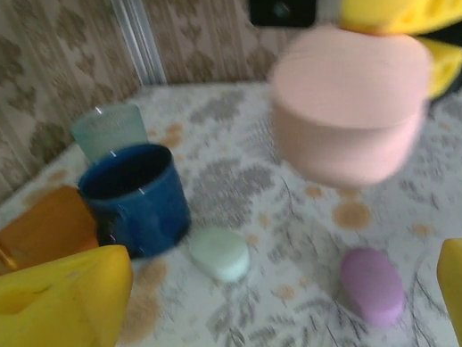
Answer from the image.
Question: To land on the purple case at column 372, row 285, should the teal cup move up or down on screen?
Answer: Down

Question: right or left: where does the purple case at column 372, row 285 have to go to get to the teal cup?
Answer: Left

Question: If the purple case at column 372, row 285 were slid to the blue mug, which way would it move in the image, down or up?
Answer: Up

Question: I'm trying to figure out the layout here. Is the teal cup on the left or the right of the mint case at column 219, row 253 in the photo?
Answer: Left

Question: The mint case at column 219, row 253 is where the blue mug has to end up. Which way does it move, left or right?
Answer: Right

